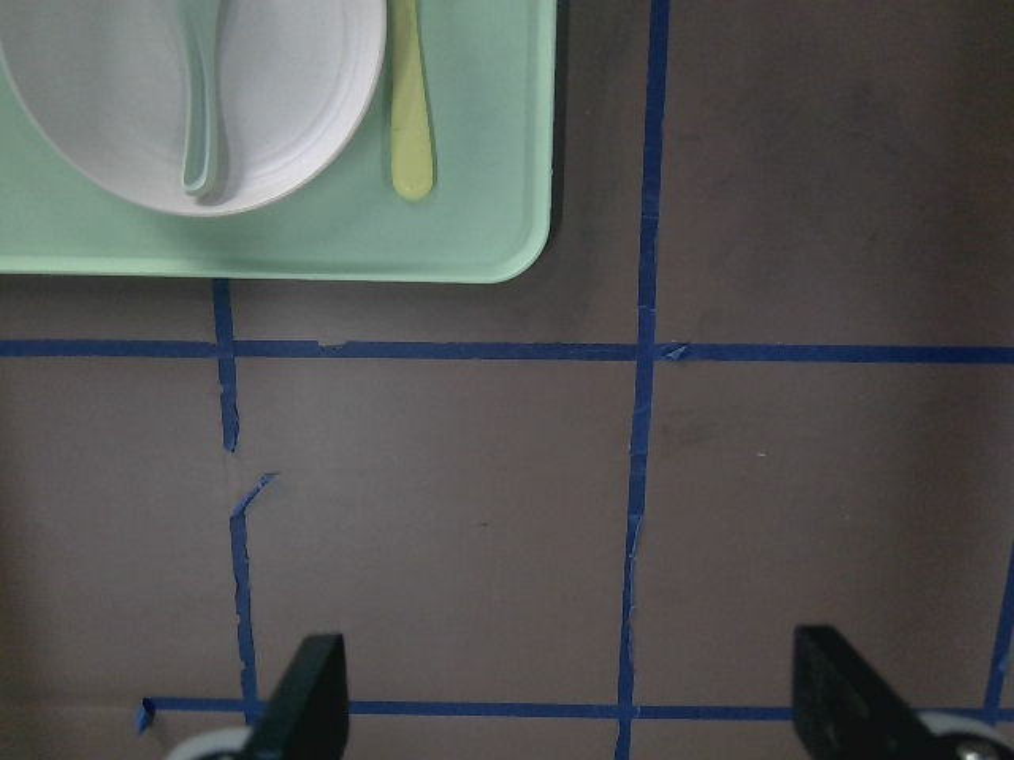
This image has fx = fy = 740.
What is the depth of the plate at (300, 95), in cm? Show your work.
Actual size ≈ 17.7 cm
Edge pixels: (22, 108), (368, 108)
Apparent size = 368 - 22 = 346 px
Depth = focal length · actual size / apparent size = 740 · 17.7 / 346 = 37.9 cm
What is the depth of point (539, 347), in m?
0.43
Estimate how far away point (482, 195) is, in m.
0.41
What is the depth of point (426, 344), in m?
0.43
